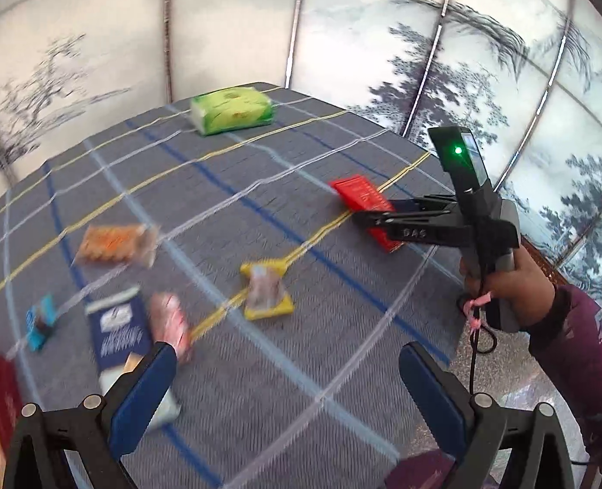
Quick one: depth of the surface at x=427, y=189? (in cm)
41.0 cm
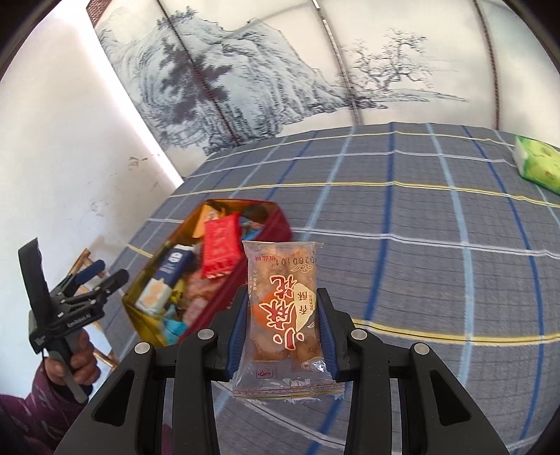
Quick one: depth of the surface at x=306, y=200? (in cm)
34.5 cm
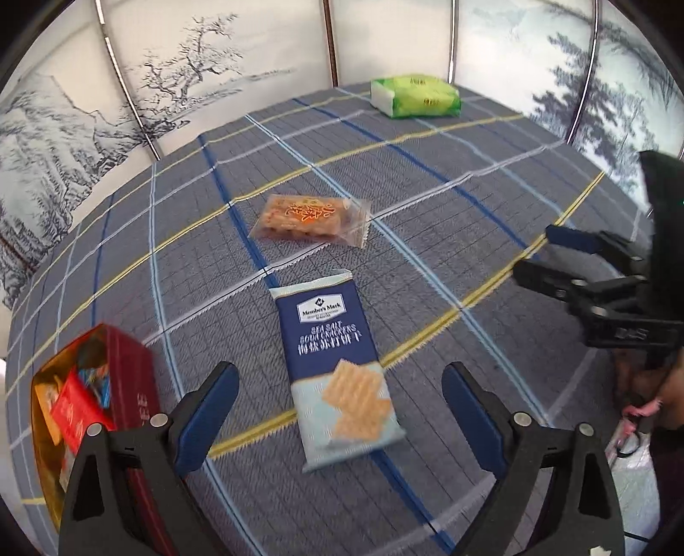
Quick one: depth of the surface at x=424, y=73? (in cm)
62.5 cm
